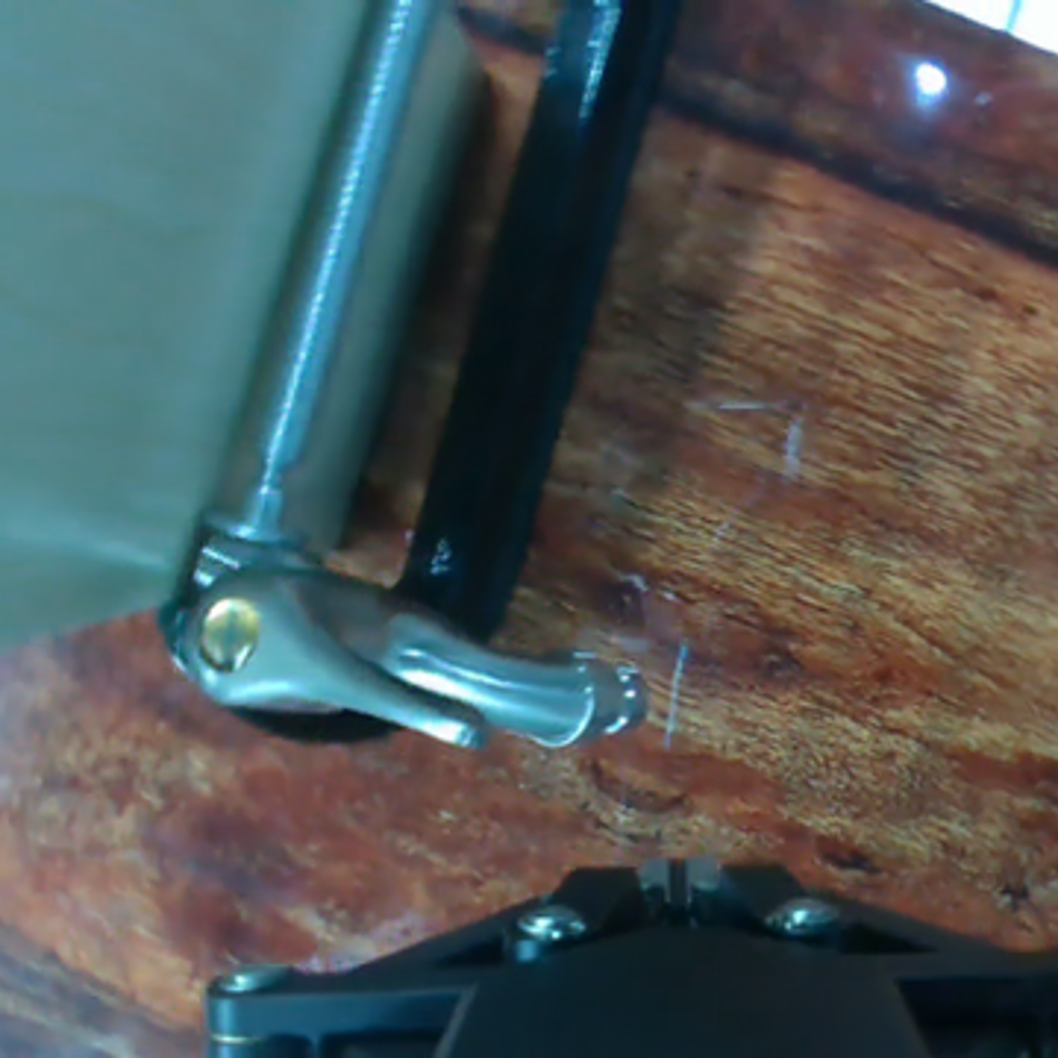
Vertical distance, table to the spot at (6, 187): 0.242 m.
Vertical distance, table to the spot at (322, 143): 0.125 m.
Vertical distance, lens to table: 0.443 m.
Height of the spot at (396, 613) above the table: 0.163 m.
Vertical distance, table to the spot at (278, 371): 0.127 m.
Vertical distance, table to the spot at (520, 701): 0.158 m.
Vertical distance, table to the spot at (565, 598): 0.000 m.
